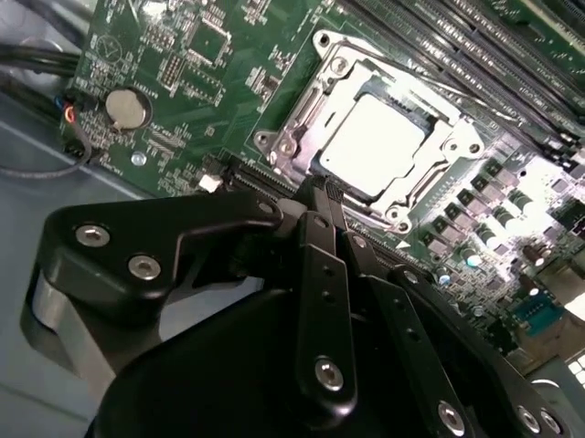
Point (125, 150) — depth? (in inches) Depth: 7.7 in.
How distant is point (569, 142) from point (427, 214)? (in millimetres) They're about 74 mm apart.
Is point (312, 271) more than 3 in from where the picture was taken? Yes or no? Yes.
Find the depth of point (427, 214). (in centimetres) 20.5 cm.
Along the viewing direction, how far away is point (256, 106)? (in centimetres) The camera is 18.2 cm from point (256, 106).
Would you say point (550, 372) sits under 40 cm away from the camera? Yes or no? Yes.
